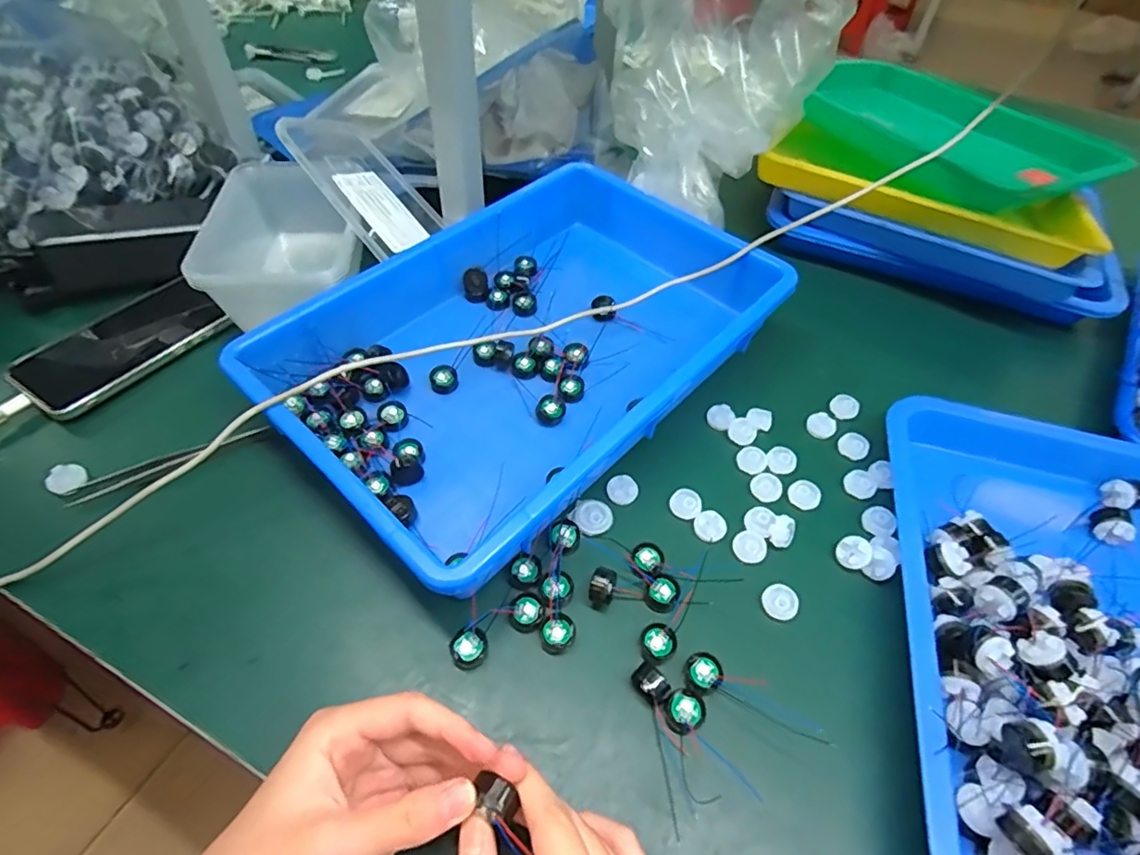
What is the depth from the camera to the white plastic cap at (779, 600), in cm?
35.5
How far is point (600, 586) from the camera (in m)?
0.344
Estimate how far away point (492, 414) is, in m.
0.414
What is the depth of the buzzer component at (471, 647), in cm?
32.7
